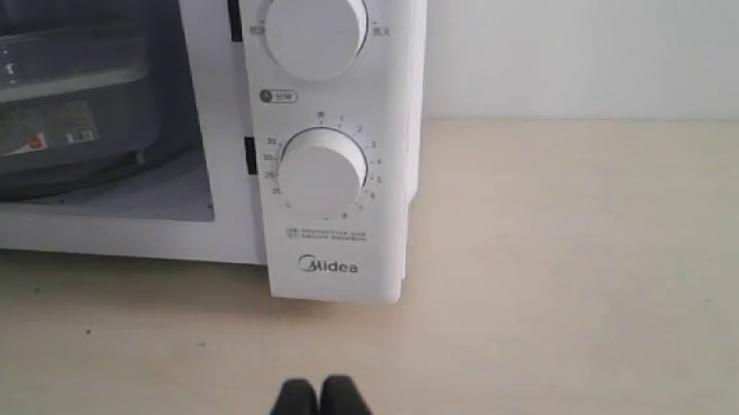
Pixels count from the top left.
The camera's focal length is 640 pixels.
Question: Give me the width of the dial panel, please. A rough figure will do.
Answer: Around 2 inches, I'd say.

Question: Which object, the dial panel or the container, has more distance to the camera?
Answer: I think the container.

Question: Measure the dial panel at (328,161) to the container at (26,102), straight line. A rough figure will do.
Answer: Around 9 inches, point to point.

